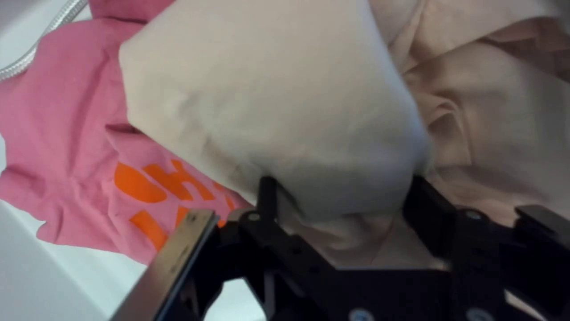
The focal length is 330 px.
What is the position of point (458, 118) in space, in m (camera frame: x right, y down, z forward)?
(0.084, -0.021, 0.160)

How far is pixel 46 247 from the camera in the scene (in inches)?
9.70

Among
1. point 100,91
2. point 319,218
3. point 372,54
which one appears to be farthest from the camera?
point 100,91

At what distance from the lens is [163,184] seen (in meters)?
0.189

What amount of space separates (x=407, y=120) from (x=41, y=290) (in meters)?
0.274

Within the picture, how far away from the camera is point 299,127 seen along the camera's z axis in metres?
0.137

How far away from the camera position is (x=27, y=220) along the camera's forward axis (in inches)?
9.38

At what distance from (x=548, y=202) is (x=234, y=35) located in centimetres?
17.1

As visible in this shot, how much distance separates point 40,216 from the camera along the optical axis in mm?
218

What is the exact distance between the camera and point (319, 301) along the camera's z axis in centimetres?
7.4

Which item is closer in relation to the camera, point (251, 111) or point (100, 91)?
point (251, 111)

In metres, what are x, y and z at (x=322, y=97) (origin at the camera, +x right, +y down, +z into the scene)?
(0.014, -0.026, 0.133)

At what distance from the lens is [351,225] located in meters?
0.159

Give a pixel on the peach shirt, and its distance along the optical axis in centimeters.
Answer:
(267,89), 13.6 centimeters

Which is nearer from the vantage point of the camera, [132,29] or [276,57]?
[276,57]

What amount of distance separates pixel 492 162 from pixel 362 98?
0.273 ft

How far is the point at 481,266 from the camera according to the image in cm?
8.5

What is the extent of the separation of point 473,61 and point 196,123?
13.3cm
